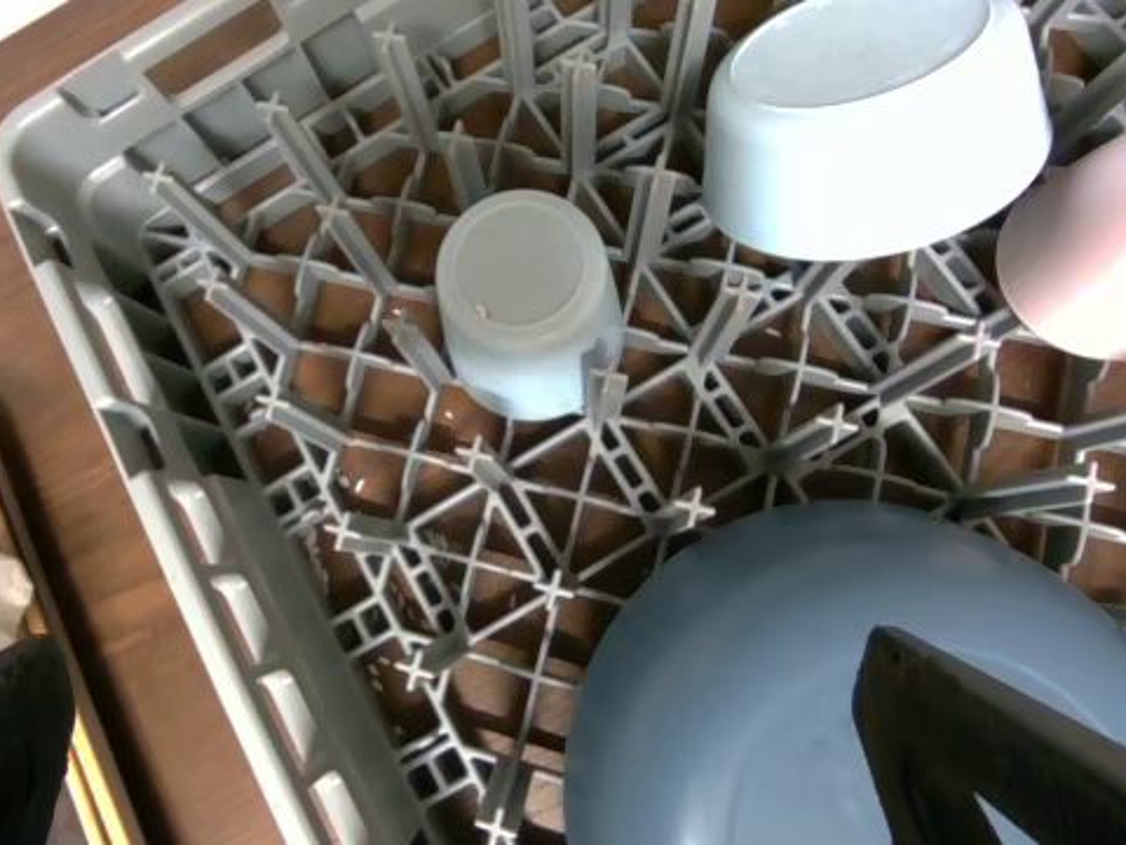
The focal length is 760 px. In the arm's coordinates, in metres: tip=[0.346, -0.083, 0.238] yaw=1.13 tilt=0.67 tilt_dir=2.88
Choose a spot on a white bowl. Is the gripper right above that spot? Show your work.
White bowl: pixel (878, 118)
Going straight down, the gripper lands at: (552, 628)
Gap right in the picture ≈ 0.108 m
Gap up in the picture ≈ 0.156 m
Picture right, in the arm's axes = (cos(yaw), sin(yaw)) = (cos(1.13), sin(1.13)) = (0.427, 0.904)
Picture up, in the arm's axes = (-sin(yaw), cos(yaw)) = (-0.904, 0.427)
Move = gap right * picture right + gap up * picture up = 0.108 * (0.427, 0.904) + 0.156 * (-0.904, 0.427) = (-0.095, 0.164) m
Target = tip + move = (0.346, -0.083) + (-0.095, 0.164) = (0.251, 0.081) m
Length of the move = sqrt((-0.095)^2 + 0.164^2) = 0.190 m
Lined up (within 0.02 m)? 0.190 >= 0.02, so no
